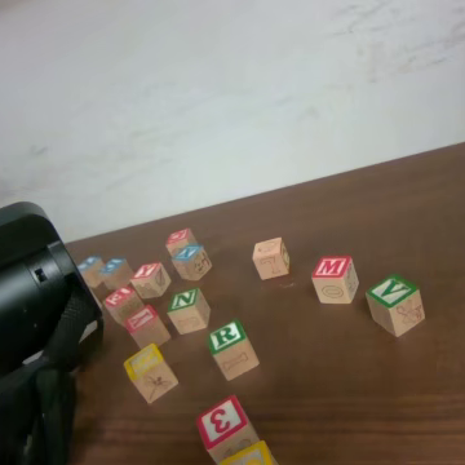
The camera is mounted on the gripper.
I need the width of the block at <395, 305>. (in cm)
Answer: approx. 4.1 cm
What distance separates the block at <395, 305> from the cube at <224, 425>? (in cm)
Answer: approx. 14.7 cm
